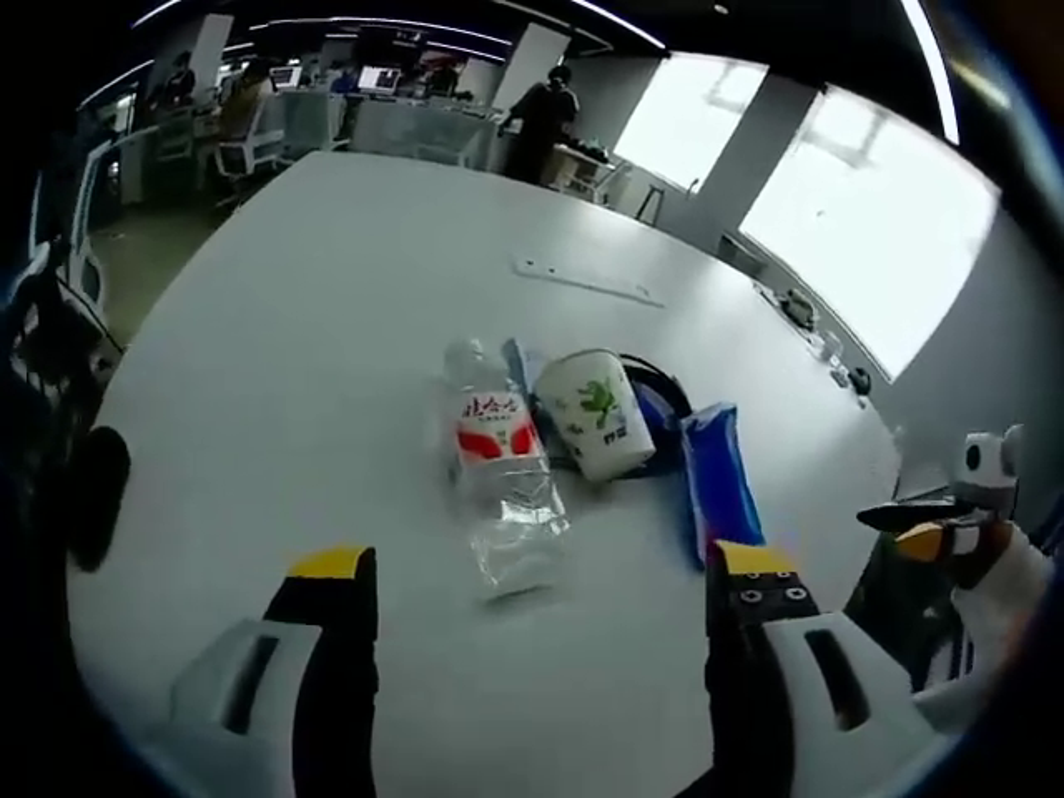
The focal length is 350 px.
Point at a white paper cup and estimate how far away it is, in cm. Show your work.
Pixel: (586, 391)
Opposite edges: (558, 432), (634, 394)
Span in pixels = √((634 − 558)² + (432 − 394)²) = 85 px
Physical span ≈ 5.9 cm
Distance = focal length × physical span / span in pixels = 350 × 5.9 / 85 = 24.3 cm
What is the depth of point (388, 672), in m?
0.13
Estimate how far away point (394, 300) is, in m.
0.32
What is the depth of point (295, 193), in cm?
41.8
